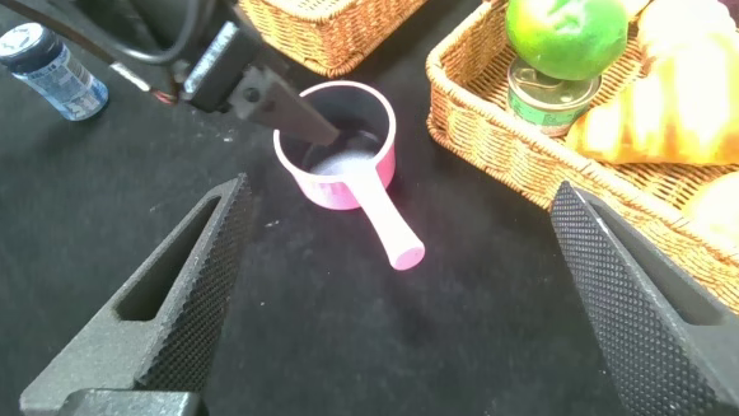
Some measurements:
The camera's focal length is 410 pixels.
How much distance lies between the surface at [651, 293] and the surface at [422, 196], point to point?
Around 9.5 in, point to point.
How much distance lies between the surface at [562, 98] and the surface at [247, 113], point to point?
Around 8.7 in, point to point.
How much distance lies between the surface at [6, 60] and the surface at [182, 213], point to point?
Around 7.7 in, point to point.
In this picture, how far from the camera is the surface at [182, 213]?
Close to 13.4 in.
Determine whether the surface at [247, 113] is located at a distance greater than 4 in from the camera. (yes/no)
yes
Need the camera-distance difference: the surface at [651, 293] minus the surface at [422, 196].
Close to -9.4 in.
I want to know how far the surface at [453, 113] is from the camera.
12.0 in, roughly.
